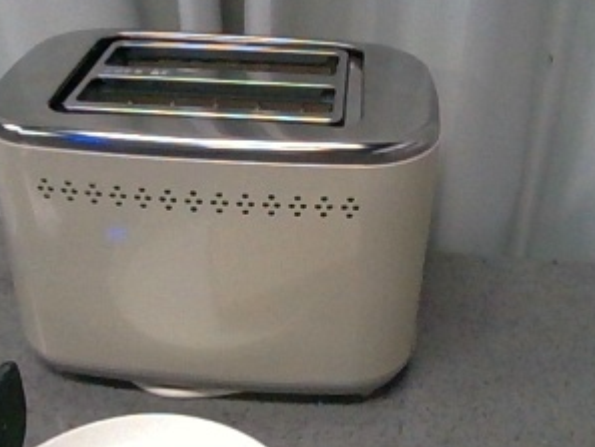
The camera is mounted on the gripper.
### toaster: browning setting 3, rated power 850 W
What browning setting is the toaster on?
Setting 3

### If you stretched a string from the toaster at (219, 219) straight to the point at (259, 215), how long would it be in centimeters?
2.1 centimetres

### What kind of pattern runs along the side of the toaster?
A row of small dark holes grouped in little clusters runs across its side.

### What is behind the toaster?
A pale grey, curtain-like backdrop

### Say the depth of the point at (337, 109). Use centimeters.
42.4 centimetres

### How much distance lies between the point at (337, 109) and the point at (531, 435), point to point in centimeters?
22.4 centimetres

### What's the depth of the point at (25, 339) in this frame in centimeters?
53.9 centimetres

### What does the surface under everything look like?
It is a grey, speckled surface.

